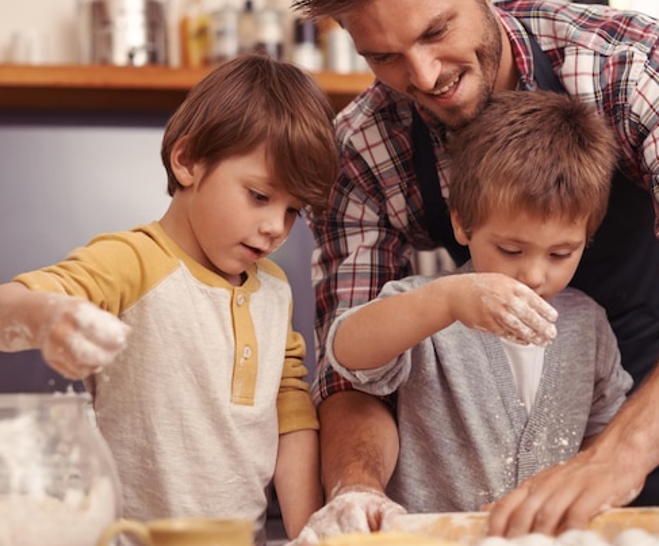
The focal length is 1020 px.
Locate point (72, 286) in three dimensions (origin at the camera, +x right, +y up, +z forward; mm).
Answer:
(-292, -15, 1146)

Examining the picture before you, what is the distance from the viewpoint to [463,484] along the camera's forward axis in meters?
1.53

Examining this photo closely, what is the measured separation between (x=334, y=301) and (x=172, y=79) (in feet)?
4.27

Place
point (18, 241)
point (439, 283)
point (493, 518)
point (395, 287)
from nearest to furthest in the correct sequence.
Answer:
point (493, 518), point (439, 283), point (395, 287), point (18, 241)

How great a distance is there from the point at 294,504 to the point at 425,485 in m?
0.24

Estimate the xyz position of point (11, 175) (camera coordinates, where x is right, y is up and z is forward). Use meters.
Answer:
(-0.94, 0.29, 2.98)

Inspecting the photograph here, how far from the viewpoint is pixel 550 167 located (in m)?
1.46

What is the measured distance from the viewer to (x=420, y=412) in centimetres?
157

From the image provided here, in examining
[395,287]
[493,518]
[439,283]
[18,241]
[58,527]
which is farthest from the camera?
[18,241]

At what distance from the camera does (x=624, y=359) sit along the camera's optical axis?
1.75 m

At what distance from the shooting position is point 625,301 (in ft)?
5.74

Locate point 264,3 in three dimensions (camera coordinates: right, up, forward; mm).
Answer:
(-205, 851, 3211)

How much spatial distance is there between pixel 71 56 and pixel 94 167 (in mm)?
336

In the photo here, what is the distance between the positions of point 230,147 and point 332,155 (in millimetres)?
150

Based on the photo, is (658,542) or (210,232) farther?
(210,232)

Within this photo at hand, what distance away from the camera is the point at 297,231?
10.4 ft

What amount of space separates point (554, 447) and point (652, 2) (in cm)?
260

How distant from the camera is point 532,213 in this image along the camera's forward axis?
1439 mm

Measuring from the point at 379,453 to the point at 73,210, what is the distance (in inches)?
70.7

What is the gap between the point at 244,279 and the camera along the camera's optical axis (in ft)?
4.88

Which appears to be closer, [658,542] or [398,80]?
[658,542]

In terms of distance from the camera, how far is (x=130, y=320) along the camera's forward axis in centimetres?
132

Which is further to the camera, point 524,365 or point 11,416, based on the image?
point 524,365
